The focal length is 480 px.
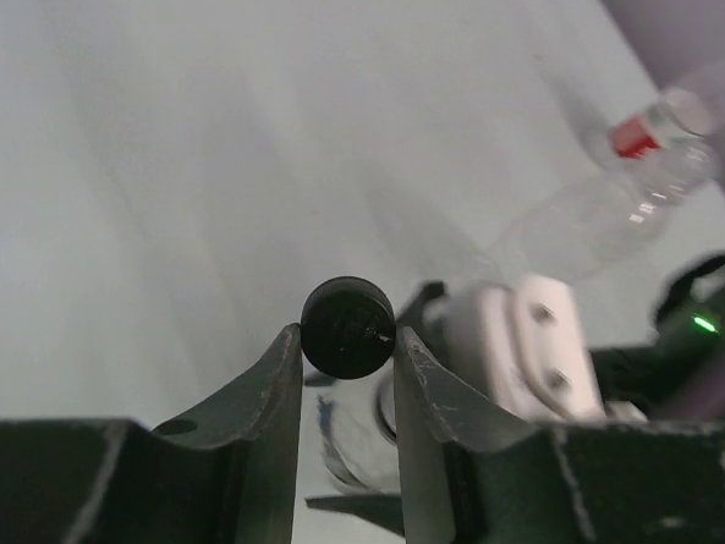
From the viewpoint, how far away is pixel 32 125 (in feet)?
1.176

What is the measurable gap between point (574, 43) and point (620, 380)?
0.552 metres

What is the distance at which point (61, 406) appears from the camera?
0.297 metres

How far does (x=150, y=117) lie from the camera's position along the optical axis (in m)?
0.391

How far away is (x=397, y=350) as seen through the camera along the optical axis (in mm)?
136

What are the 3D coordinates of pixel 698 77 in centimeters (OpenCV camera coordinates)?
(31.3, -18.1, 44.8)

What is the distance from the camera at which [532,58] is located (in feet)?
1.889

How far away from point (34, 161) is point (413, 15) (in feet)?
1.342

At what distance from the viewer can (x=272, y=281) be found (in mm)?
372

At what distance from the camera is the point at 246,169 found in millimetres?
401

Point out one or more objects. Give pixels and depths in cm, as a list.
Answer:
- black cap (347, 328): 13.9 cm

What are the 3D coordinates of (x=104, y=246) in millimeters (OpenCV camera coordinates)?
(-187, -18, 342)

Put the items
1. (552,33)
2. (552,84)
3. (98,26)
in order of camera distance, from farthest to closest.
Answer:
(552,33), (552,84), (98,26)

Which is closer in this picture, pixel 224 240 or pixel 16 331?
pixel 16 331

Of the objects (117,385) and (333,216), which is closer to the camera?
(117,385)

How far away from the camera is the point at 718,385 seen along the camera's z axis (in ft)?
0.503

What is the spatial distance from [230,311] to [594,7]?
0.649 m

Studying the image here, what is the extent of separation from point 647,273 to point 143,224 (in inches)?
19.28
